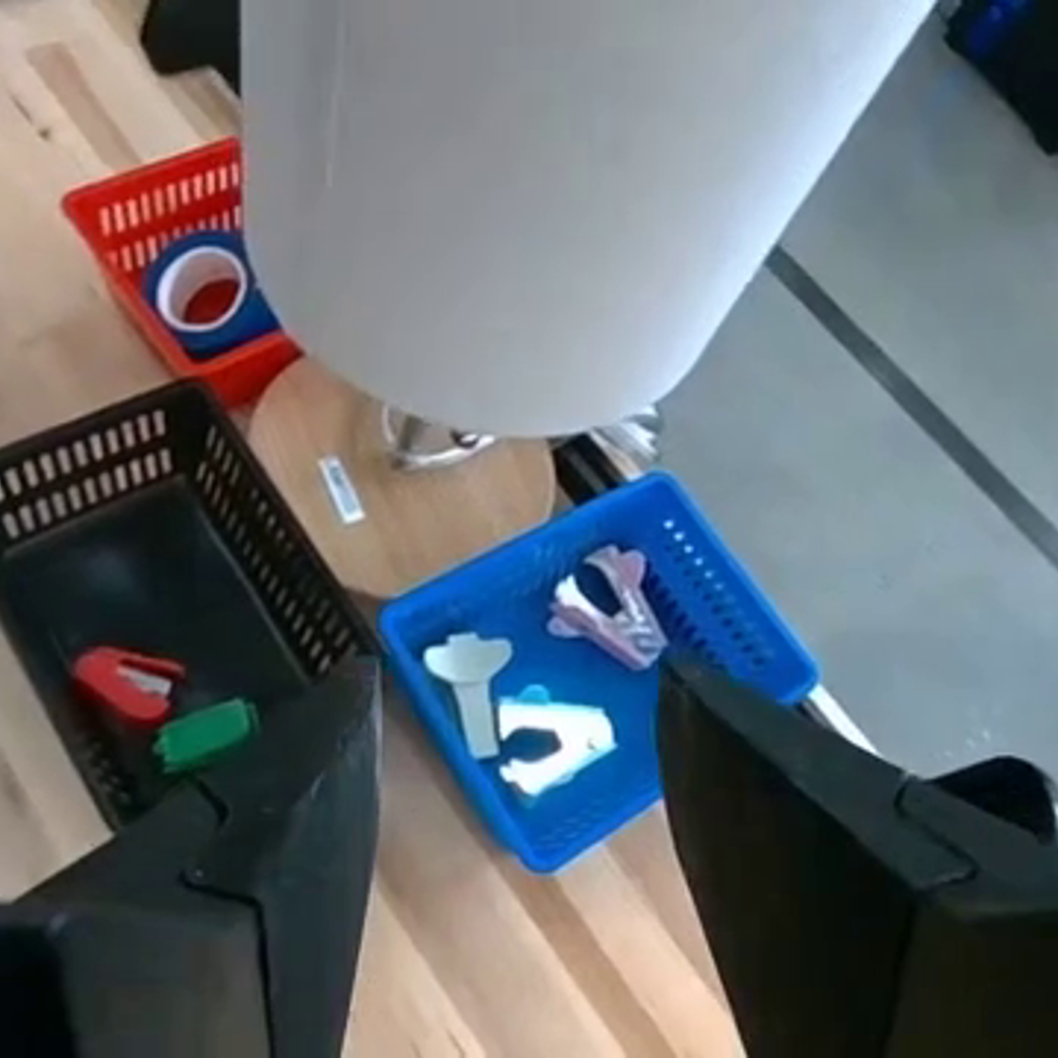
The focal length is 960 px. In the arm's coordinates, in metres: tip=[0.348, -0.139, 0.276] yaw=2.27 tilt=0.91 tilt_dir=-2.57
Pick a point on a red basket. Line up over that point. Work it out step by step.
Red basket: pixel (171, 201)
Spot straight below the gripper: (338, 971)
Gap right in the image ≈ -0.105 m
Gap up in the image ≈ 0.329 m
Image right, in the arm's axes = (cos(yaw), sin(yaw)) = (cos(2.27), sin(2.27)) = (-0.644, 0.765)
Image up, in the arm's axes = (-sin(yaw), cos(yaw)) = (-0.765, -0.644)
Move = gap right * image right + gap up * image up = -0.105 * (-0.644, 0.765) + 0.329 * (-0.765, -0.644) = (-0.184, -0.292) m
Goal = tip + move = (0.348, -0.139) + (-0.184, -0.292) = (0.164, -0.431) m
Distance to move = sqrt((-0.184)^2 + (-0.292)^2) = 0.345 m
Lined up to begin with (within 0.02 m)? 0.345 >= 0.02, so no
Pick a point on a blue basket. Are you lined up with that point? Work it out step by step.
Blue basket: pixel (492, 598)
Spot straight below the gripper: (338, 971)
Gap right in the image ≈ 0.055 m
Gap up in the image ≈ 0.147 m
Image right, in the arm's axes = (cos(yaw), sin(yaw)) = (cos(2.27), sin(2.27)) = (-0.644, 0.765)
Image up, in the arm's axes = (-sin(yaw), cos(yaw)) = (-0.765, -0.644)
Move = gap right * image right + gap up * image up = 0.055 * (-0.644, 0.765) + 0.147 * (-0.765, -0.644) = (-0.148, -0.053) m
Goal = tip + move = (0.348, -0.139) + (-0.148, -0.053) = (0.200, -0.192) m
Distance to move = sqrt((-0.148)^2 + (-0.053)^2) = 0.157 m
Lined up (within 0.02 m)? 0.157 >= 0.02, so no
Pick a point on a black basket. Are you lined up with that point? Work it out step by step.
Black basket: pixel (133, 539)
Spot straight below the gripper: (338, 971)
Gap right in the image ≈ -0.100 m
Gap up in the image ≈ 0.166 m
Image right, in the arm's axes = (cos(yaw), sin(yaw)) = (cos(2.27), sin(2.27)) = (-0.644, 0.765)
Image up, in the arm's axes = (-sin(yaw), cos(yaw)) = (-0.765, -0.644)
Move = gap right * image right + gap up * image up = -0.100 * (-0.644, 0.765) + 0.166 * (-0.765, -0.644) = (-0.063, -0.183) m
Goal = tip + move = (0.348, -0.139) + (-0.063, -0.183) = (0.285, -0.322) m
Distance to move = sqrt((-0.063)^2 + (-0.183)^2) = 0.194 m
Lined up (within 0.02 m)? 0.194 >= 0.02, so no
